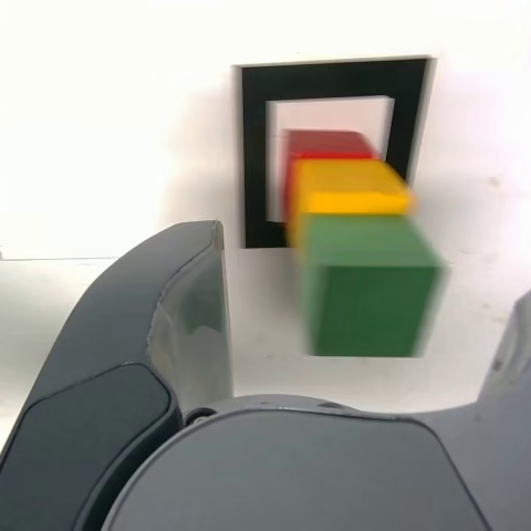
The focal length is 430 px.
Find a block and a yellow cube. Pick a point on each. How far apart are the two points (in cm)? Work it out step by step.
Block: at (371, 273), depth ~ 14.4 cm
Yellow cube: at (342, 187), depth ~ 17.2 cm
Difference across the image ~ 3.4 cm
Depth difference = 17.2 - 14.4 = 2.8 cm
Distance = sqrt(difference across the image**2 + depth difference**2) = sqrt(3.4**2 + 2.8**2) = 4.4 cm
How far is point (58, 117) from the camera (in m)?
0.235
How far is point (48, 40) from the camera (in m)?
0.214
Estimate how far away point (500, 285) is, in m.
0.283
